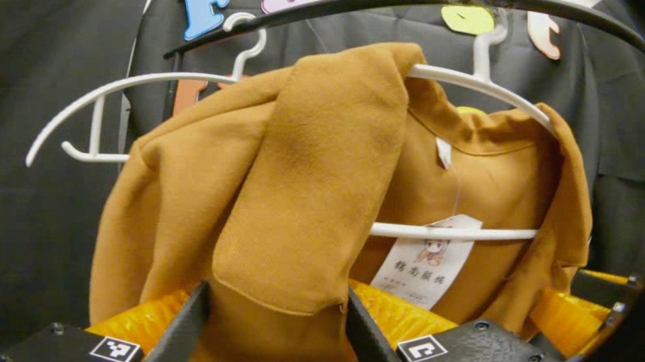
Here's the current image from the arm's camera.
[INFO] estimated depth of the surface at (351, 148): 10.5cm.
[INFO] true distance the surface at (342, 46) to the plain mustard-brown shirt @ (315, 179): 70.6cm.
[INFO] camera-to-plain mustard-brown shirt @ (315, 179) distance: 10.4cm.
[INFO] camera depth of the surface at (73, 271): 57.7cm.
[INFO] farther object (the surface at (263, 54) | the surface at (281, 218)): The surface at (263, 54).
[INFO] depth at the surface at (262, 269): 9.6cm.
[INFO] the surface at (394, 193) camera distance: 14.3cm.
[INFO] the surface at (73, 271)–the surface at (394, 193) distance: 101.7cm.
